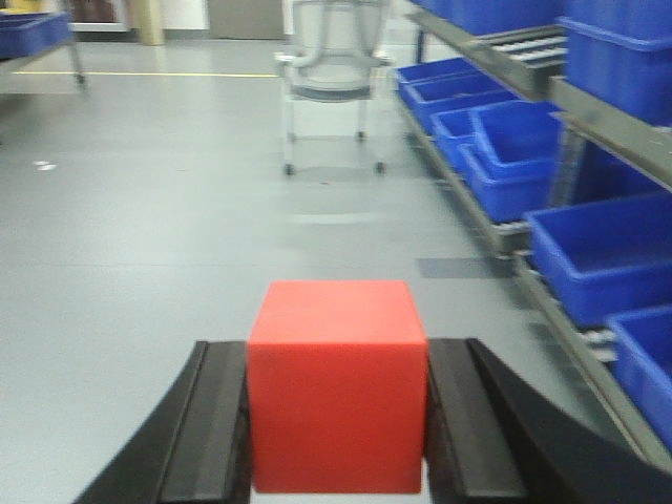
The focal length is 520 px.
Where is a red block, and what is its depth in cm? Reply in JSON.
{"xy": [337, 349], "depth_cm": 9.9}
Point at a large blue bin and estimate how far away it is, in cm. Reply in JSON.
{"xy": [517, 131], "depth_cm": 185.5}
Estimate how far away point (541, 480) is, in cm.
7.5
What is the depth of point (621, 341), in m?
1.12
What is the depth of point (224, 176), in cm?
256.9
